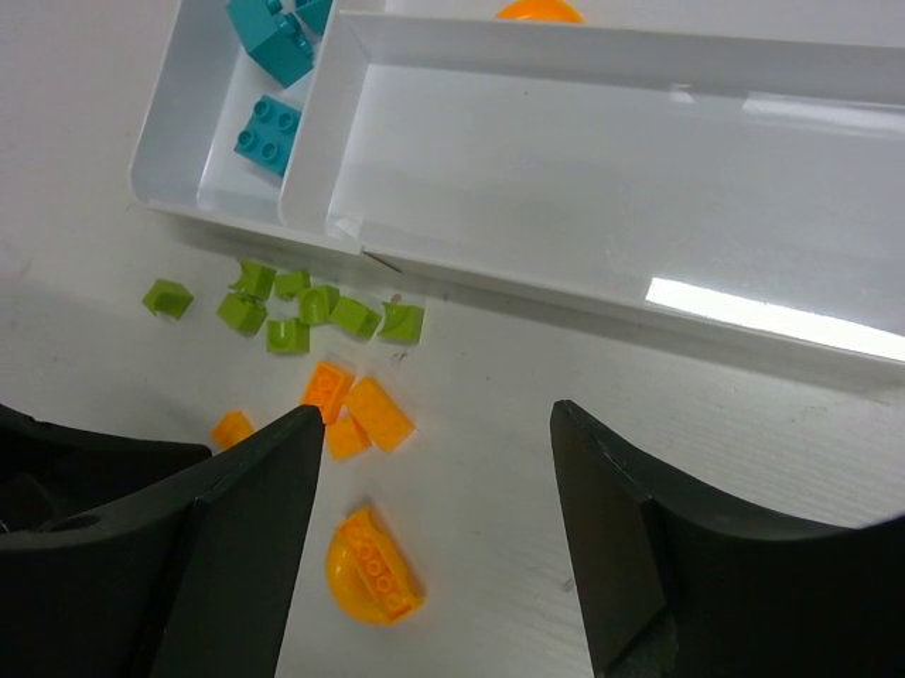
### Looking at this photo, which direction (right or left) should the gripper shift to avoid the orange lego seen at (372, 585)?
right

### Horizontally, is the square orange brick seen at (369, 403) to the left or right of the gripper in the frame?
left

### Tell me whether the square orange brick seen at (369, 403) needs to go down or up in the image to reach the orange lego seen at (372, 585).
down

